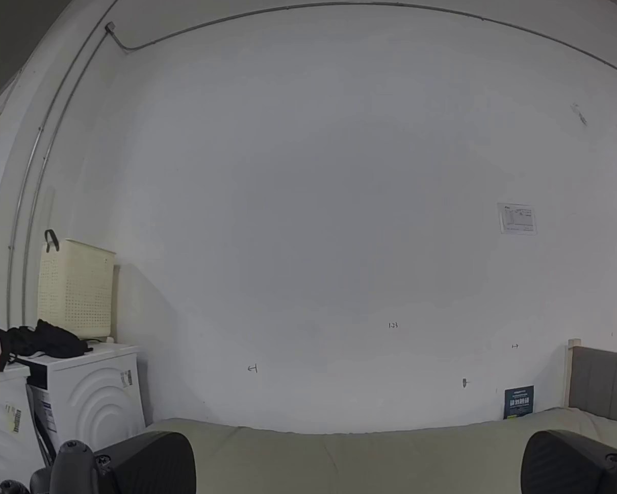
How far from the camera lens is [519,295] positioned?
1105 millimetres

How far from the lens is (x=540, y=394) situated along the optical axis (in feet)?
3.185

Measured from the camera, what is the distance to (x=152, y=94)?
1.797 meters

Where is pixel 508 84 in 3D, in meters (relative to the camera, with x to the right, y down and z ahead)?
(1.167, -1.086, 1.357)

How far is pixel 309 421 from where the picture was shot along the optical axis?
45.07 inches

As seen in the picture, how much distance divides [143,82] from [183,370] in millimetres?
2100

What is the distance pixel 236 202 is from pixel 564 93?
7.338ft

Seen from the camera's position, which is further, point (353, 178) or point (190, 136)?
point (190, 136)

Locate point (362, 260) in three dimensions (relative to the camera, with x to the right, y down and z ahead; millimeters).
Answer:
(239, 56, 1267)

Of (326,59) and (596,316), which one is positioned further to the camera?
(326,59)

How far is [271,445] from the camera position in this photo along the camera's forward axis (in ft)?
3.056

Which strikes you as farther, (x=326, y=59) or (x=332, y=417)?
(x=326, y=59)

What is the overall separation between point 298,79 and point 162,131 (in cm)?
89.1

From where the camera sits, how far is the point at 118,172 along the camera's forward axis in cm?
166.8

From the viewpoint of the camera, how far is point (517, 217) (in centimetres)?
118.5

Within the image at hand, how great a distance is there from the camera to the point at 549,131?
1.252 meters

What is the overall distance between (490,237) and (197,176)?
154.0cm

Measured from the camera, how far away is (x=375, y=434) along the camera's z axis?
1005 millimetres

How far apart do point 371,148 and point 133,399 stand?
5.513 feet

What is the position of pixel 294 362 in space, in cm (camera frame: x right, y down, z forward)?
(-7.1, 50.7, 121.9)

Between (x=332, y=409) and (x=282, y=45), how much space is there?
2.156 meters
